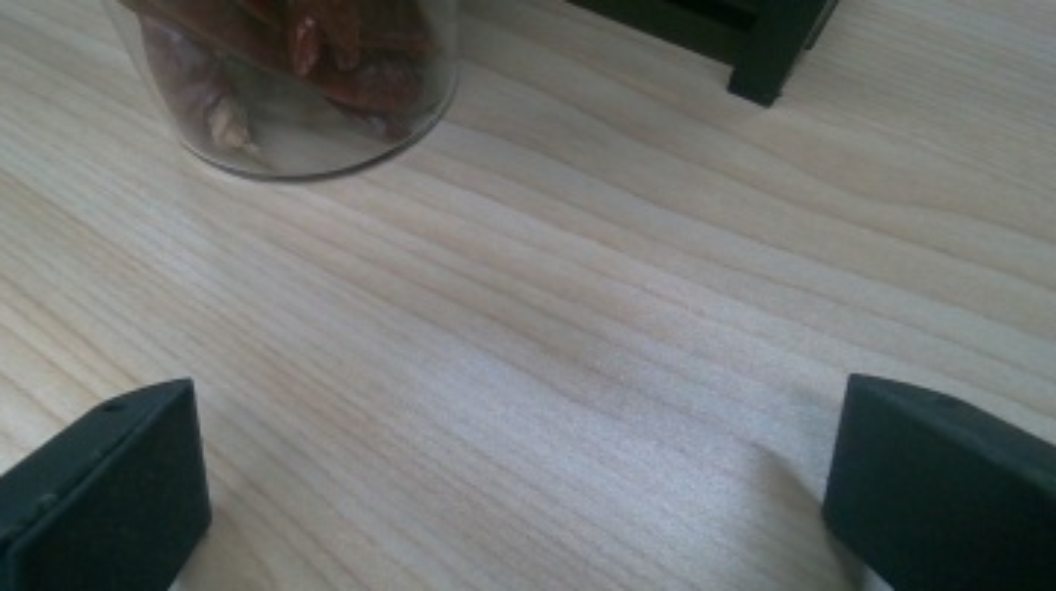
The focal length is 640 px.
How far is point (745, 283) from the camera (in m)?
0.114
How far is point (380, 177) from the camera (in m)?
0.126
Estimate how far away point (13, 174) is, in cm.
12.7
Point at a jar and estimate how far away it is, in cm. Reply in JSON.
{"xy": [304, 83], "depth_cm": 10.9}
